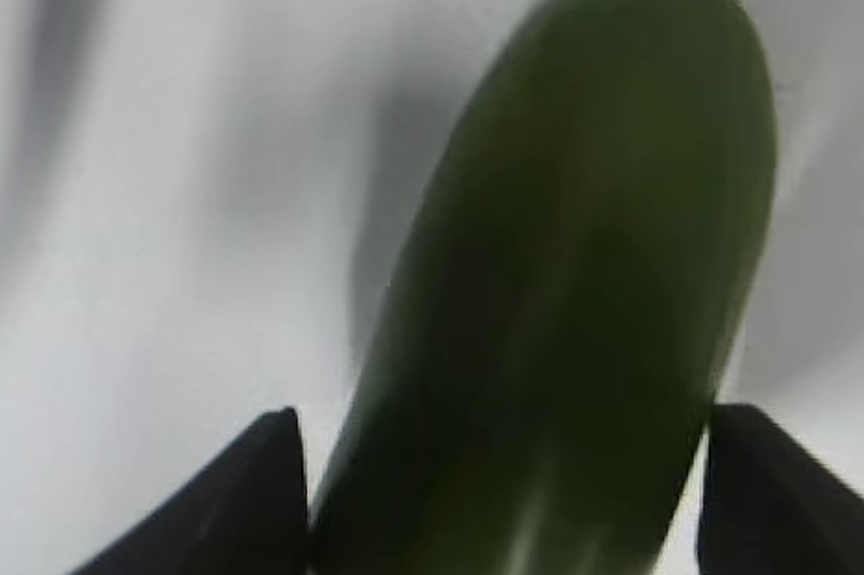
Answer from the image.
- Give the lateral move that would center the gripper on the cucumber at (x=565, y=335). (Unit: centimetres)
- 0.7 cm right.
